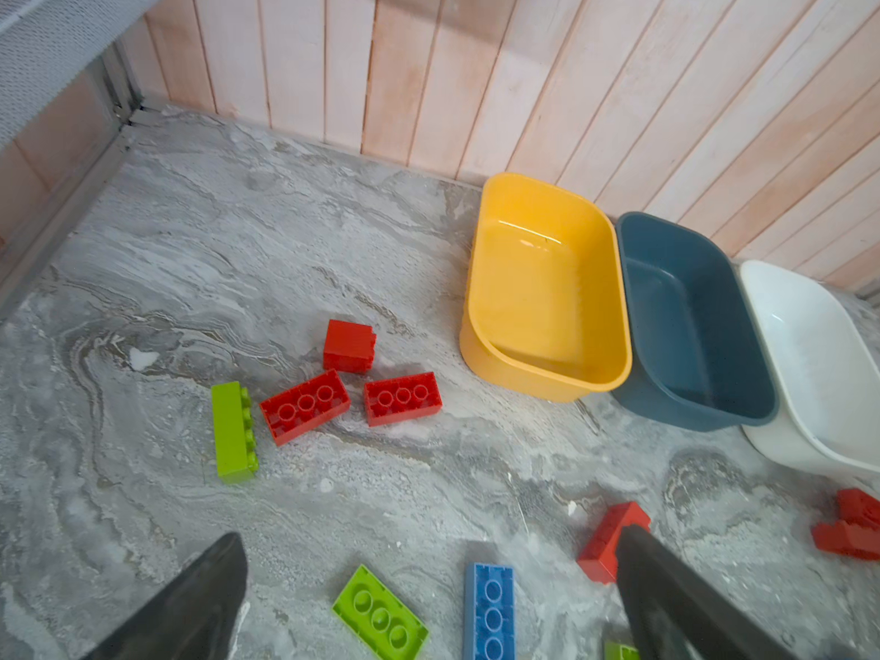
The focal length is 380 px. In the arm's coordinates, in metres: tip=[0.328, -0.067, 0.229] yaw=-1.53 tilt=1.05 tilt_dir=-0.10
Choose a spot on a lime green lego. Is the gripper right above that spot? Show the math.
Lime green lego: pixel (234, 430)
Spot straight below the gripper: (359, 571)
Error right in the image ≈ -0.099 m
Error up in the image ≈ 0.080 m
Image right, in the arm's axes = (cos(yaw), sin(yaw)) = (cos(-1.53), sin(-1.53)) = (0.041, -0.999)
Image up, in the arm's axes = (-sin(yaw), cos(yaw)) = (0.999, 0.041)
Move = error right × image right + error up × image up = -0.099 × (0.041, -0.999) + 0.080 × (0.999, 0.041) = (0.076, 0.102) m
Target = tip + move = (0.328, -0.067) + (0.076, 0.102) = (0.404, 0.035) m
Distance to move = √(0.076² + 0.102²) = 0.127 m
Lined up (within 0.02 m)? 0.127 ≥ 0.02, so no
